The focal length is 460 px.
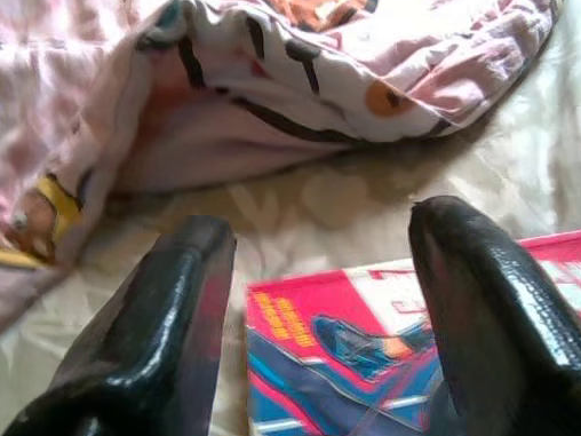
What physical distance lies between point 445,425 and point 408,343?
0.122ft

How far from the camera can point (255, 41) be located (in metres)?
0.251

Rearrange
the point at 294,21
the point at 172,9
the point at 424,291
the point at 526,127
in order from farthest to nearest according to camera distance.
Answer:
the point at 294,21 > the point at 526,127 > the point at 172,9 > the point at 424,291

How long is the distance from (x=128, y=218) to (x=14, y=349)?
91 mm

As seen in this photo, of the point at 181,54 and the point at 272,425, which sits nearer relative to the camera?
the point at 272,425

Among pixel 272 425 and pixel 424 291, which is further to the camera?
pixel 272 425

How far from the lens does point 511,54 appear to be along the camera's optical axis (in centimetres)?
31.2

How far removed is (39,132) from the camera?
0.288m

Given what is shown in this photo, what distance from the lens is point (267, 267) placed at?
24.7 centimetres

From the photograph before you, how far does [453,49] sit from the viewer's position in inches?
11.99

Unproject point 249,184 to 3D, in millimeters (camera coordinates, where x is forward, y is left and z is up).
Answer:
(291, 26, 21)

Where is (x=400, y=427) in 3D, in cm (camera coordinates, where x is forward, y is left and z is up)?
(17.3, -4.3, -8.1)

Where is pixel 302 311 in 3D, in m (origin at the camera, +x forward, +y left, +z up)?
(0.215, -0.005, -0.044)

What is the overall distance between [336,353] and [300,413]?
31 mm

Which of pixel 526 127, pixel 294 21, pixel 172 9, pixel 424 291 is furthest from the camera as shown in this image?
pixel 294 21

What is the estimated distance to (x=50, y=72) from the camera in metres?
0.300

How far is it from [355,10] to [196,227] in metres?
0.365

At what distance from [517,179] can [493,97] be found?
6.5 centimetres

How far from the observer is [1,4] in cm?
49.4

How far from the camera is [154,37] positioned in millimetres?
247

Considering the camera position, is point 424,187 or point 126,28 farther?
point 126,28

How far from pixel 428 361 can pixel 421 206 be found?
117mm

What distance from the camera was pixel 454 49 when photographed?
304 mm
